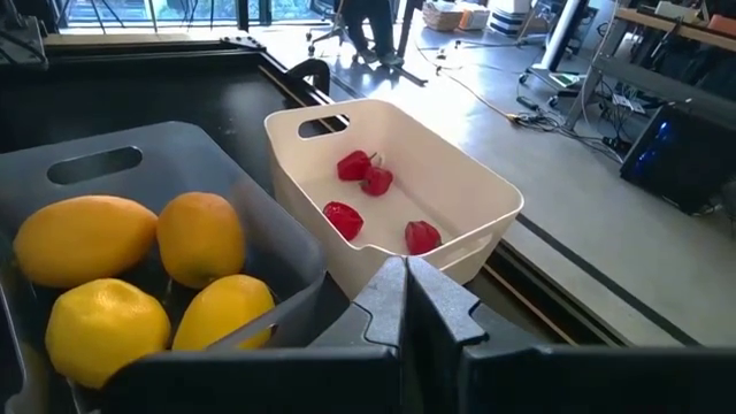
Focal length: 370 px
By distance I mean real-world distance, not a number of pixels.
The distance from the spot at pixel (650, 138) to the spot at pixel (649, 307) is 1.21 metres.
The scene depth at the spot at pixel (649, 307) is 1.47 metres.
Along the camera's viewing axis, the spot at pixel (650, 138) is 2.19 metres out.
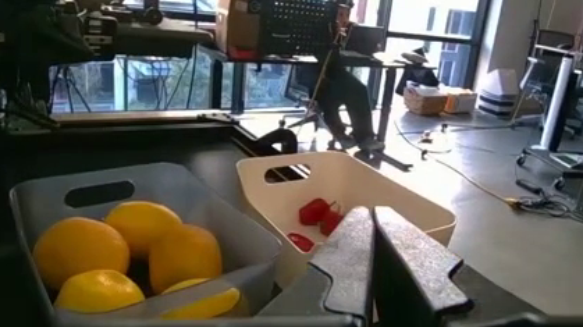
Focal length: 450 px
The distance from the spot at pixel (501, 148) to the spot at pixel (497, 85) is 1.15 metres.
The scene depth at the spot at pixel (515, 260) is 2.13 metres.
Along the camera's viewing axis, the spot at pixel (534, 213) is 2.68 metres out.
